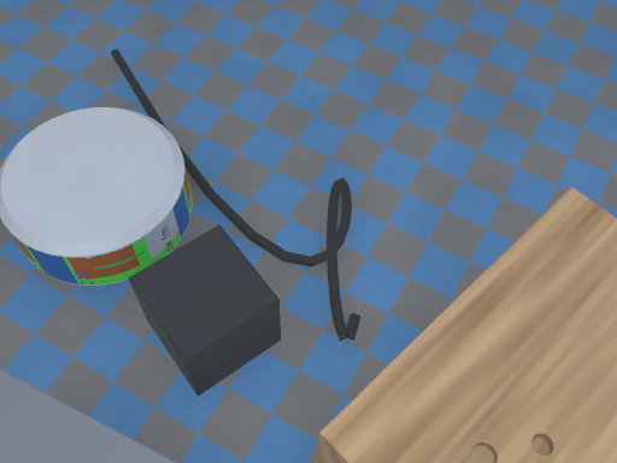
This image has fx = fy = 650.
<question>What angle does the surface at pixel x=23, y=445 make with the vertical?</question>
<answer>90°</answer>
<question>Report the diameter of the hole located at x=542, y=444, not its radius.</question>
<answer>0.3 inches</answer>
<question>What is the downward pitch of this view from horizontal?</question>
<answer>58°</answer>
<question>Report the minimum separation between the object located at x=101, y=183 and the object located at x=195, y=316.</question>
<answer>0.8 inches</answer>
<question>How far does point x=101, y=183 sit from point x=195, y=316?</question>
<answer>3.3 inches</answer>
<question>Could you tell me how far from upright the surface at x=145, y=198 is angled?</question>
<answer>90°</answer>
